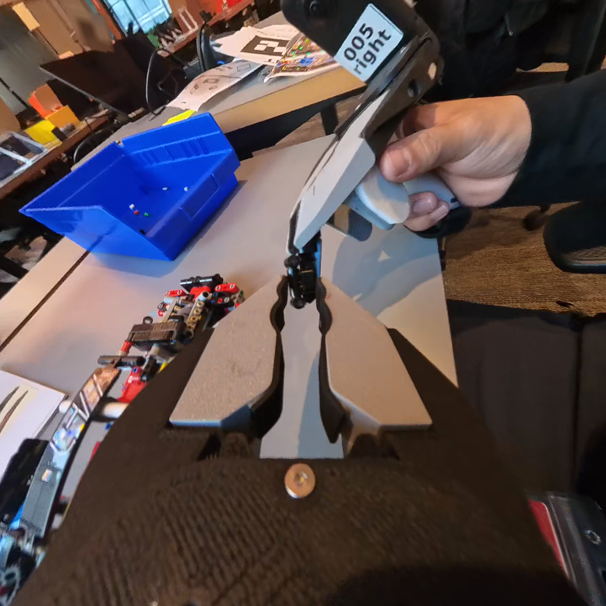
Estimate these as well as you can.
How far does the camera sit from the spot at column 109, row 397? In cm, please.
16.4 centimetres.
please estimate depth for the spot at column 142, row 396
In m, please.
0.070 metres.
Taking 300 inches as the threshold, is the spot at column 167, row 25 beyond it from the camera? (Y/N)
N.
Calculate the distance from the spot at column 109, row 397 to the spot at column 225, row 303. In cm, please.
10.5 centimetres.
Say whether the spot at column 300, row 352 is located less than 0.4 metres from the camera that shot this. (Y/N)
Y.
